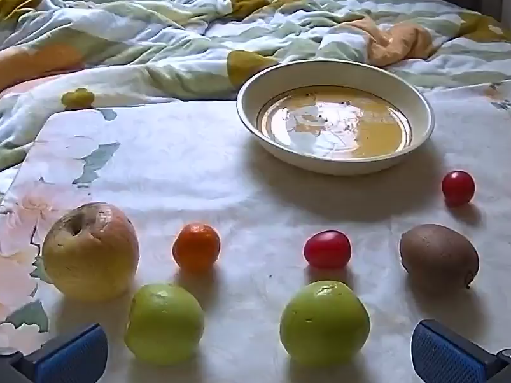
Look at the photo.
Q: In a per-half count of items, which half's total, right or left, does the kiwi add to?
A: right
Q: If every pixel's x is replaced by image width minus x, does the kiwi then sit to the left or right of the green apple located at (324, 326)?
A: left
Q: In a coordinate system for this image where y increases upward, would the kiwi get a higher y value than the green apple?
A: yes
